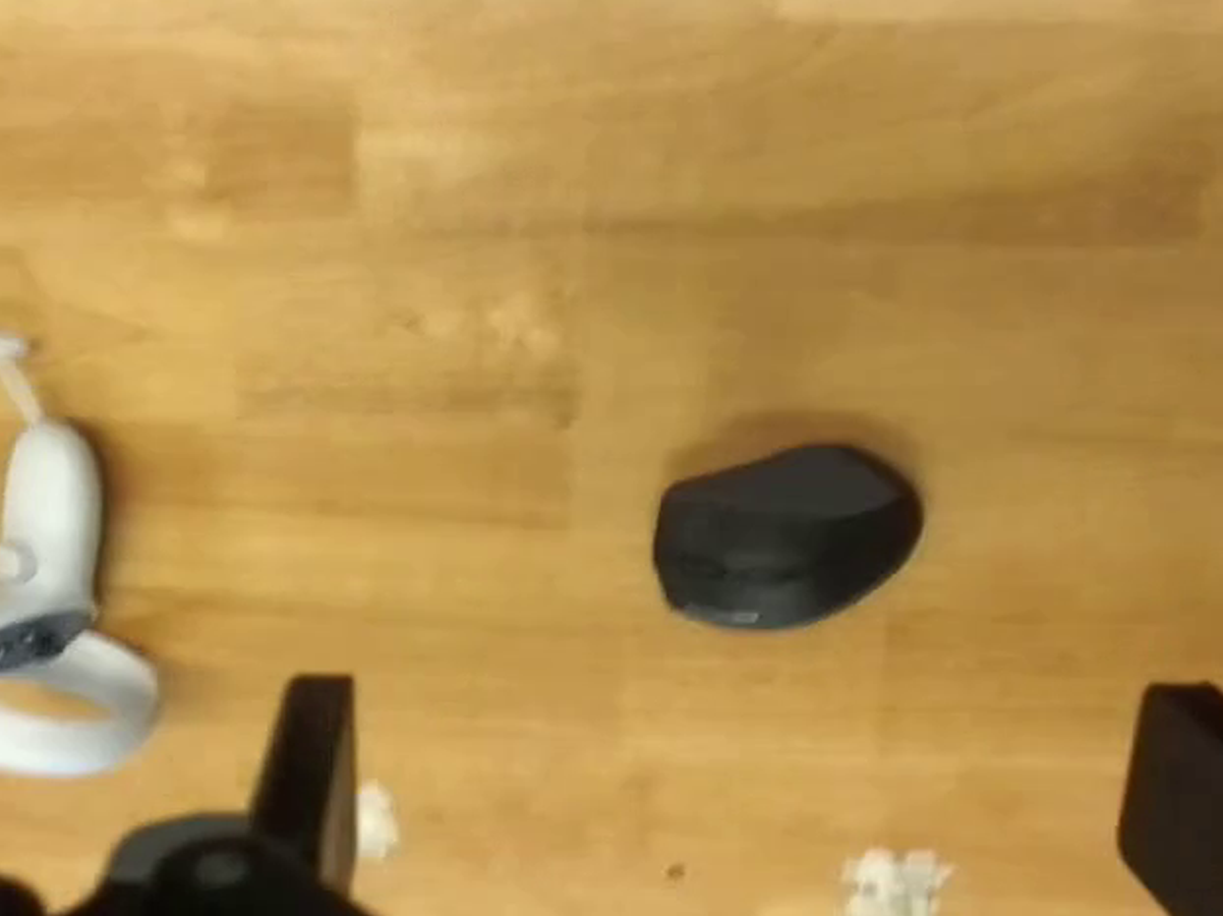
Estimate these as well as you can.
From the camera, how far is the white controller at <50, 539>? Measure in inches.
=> 22.8 inches
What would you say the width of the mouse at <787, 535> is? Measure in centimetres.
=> 6.7 centimetres
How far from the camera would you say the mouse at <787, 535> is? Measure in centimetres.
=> 54.6 centimetres
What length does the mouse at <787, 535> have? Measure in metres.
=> 0.106 metres
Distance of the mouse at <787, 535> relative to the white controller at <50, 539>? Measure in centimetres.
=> 29.1 centimetres
